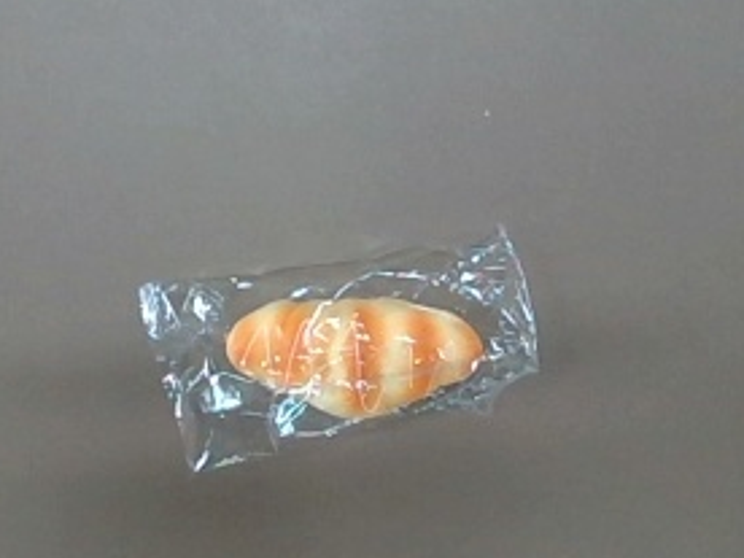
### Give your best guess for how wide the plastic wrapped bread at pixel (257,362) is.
0.086 m.

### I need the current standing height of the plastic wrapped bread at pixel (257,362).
0.038 m.

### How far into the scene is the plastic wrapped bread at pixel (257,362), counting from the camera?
0.545 m.

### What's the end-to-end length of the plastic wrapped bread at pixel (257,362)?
0.199 m.

